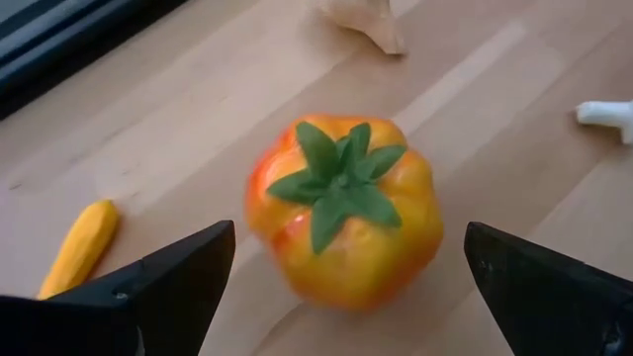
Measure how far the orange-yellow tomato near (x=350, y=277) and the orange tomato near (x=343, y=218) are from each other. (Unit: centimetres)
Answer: 2.0 cm
